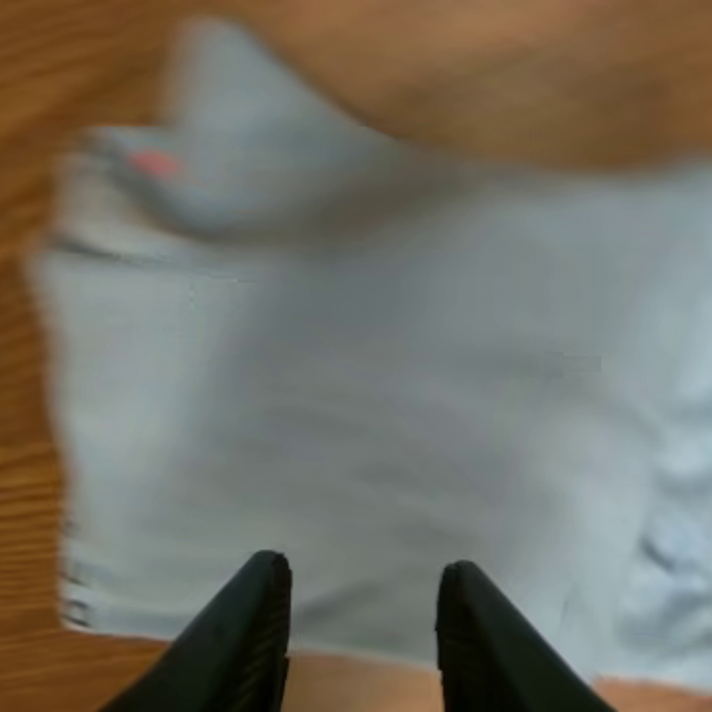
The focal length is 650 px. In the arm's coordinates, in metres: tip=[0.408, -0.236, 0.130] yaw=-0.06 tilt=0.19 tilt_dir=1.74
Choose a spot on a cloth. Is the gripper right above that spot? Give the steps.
Cloth: pixel (505, 366)
Where the gripper would land: (383, 353)
Offset right in the picture ≈ 0.042 m
Offset up in the picture ≈ -0.003 m
Picture right, in the arm's axes = (cos(yaw), sin(yaw)) = (cos(-0.06), sin(-0.06)) = (0.998, -0.060)
Picture up, in the arm's axes = (-sin(yaw), cos(yaw)) = (0.060, 0.998)
Move = offset right × picture right + offset up × picture up = 0.042 × (0.998, -0.060) + (-0.003) × (0.060, 0.998) = (0.042, -0.006) m
Target = tip + move = (0.408, -0.236) + (0.042, -0.006) = (0.450, -0.242) m
Distance to move = √(0.042² + (-0.006)²) = 0.042 m
Lined up (within 0.02 m)? 0.042 ≥ 0.02, so no
